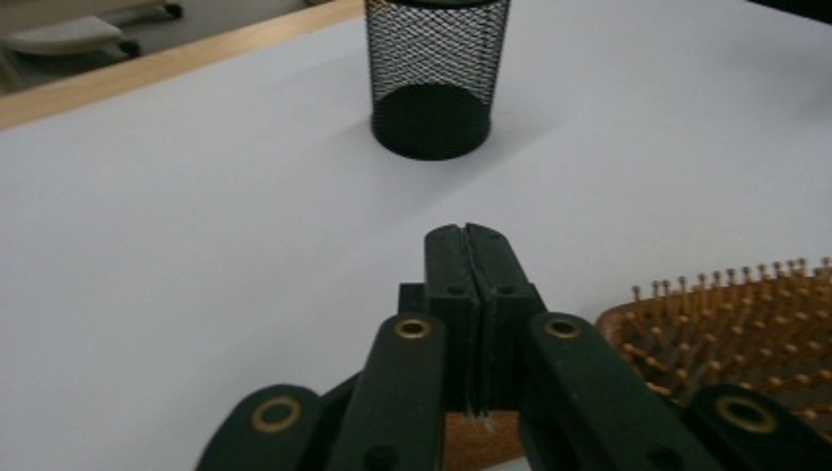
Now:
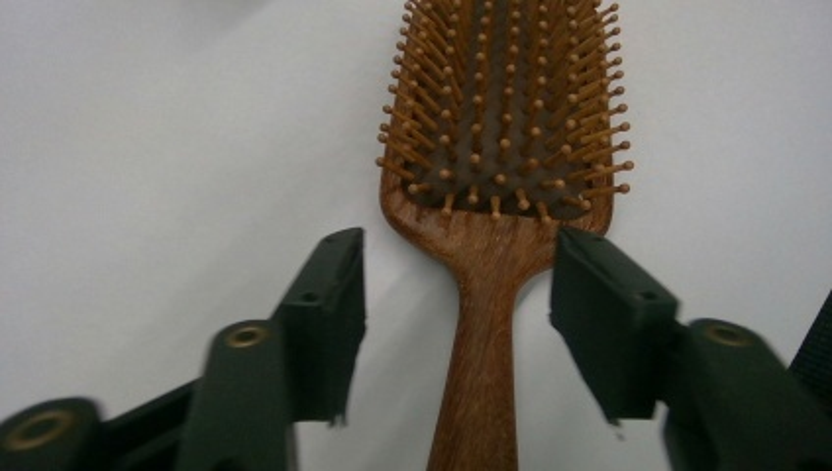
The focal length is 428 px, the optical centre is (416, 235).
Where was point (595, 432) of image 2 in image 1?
out of view
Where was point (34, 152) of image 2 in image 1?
[249, 296]
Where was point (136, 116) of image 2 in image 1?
[340, 276]
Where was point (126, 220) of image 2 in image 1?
[331, 380]
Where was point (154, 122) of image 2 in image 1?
[356, 284]
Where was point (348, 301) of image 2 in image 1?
on the gripper
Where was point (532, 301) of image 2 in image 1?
out of view
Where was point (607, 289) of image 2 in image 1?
on the gripper
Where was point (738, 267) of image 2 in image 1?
out of view
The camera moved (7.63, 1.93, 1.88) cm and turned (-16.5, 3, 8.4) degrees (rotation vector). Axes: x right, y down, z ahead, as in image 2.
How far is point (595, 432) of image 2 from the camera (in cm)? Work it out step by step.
Same point in image 1: out of view, so can't triangulate
Depth by eye ≈ 13.5 cm
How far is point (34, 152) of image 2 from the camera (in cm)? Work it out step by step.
Same point in image 1: (249, 296)
Lens distortion: small
Corrected for the turn = (249, 296) rotated by (16.5, -3, -8.4) degrees = (226, 198)
Parallax in x = 226 - 34 = 192 px
Pixels from centre = 226 - 416 = -190 px
Depth = (focal length * move right - pixels from centre * move ahead) / parallax = (428 * 7.63 - (-190) * 1.88) / 192 = (3265.64 - (-357.2)) / 192 = 3622.84 / 192 = 18.9 cm
